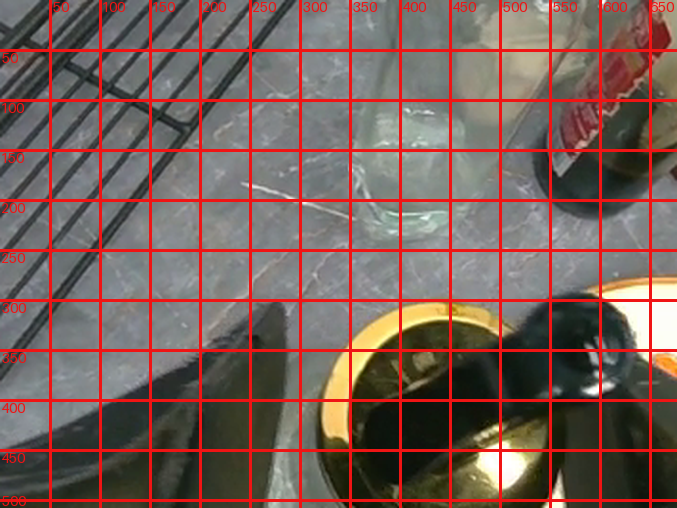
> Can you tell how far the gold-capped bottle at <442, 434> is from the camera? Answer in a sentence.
The gold-capped bottle at <442, 434> appears at a camera distance of 9 cm.
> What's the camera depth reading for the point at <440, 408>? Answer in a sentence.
Seen from the camera, the point at <440, 408> lies at a depth of 9 cm.
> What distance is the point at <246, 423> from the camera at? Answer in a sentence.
The camera sees the point at <246, 423> at a depth of 12 cm.
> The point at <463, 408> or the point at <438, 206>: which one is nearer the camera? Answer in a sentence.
Depth-wise, of the point at <463, 408> and the point at <438, 206>, the nearer is the point at <463, 408>.
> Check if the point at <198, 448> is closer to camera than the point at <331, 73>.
Yes
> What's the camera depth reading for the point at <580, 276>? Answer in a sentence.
From the lens, the point at <580, 276> is about 39 cm away.
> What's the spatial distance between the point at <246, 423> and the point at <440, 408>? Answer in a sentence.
Between the point at <246, 423> and the point at <440, 408>, the distance is 4 cm.
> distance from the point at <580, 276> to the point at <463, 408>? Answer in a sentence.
The point at <463, 408> lies at a distance from the point at <580, 276> of about 33 cm.
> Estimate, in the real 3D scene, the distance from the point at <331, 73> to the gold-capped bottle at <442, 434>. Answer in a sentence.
Going straight from the point at <331, 73> to the gold-capped bottle at <442, 434> covers 36 cm.
